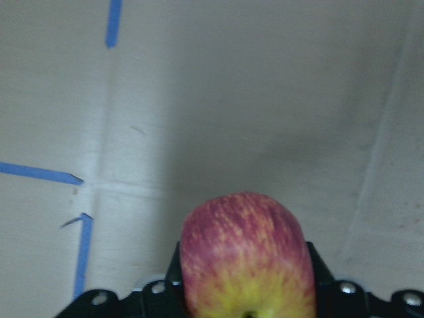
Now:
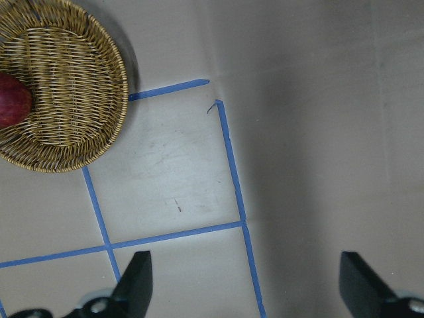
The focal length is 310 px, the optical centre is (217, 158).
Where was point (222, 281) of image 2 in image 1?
out of view
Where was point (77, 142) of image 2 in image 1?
out of view
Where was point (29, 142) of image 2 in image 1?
out of view
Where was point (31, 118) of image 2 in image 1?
out of view
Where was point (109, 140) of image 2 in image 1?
out of view
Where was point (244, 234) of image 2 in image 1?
out of view
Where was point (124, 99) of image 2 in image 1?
out of view
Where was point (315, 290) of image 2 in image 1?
out of view
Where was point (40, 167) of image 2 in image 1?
out of view
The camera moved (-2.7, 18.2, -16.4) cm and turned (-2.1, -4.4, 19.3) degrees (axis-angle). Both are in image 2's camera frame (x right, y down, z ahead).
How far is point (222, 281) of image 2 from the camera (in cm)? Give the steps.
Match in image 1: out of view, so can't triangulate
Estimated depth: about 54.2 cm
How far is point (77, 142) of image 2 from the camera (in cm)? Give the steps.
Match in image 1: out of view, so can't triangulate
Estimated depth: about 48.4 cm
